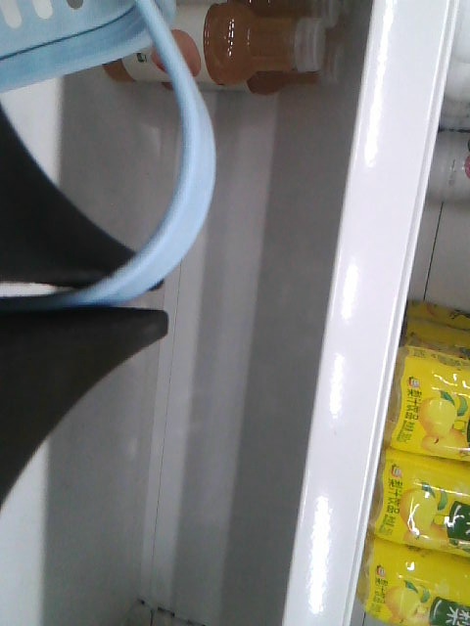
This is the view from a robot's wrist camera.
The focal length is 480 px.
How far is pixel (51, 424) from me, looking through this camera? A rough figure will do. 71 mm
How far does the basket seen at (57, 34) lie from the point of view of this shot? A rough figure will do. 170 mm
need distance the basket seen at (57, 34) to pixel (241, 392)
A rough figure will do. 490 mm
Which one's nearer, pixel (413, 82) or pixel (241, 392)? pixel (413, 82)
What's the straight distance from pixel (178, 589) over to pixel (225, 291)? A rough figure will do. 432 mm
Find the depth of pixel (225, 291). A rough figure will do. 599 mm
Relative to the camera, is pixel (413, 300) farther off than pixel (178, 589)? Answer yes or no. no
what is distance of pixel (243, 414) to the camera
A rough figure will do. 613 mm
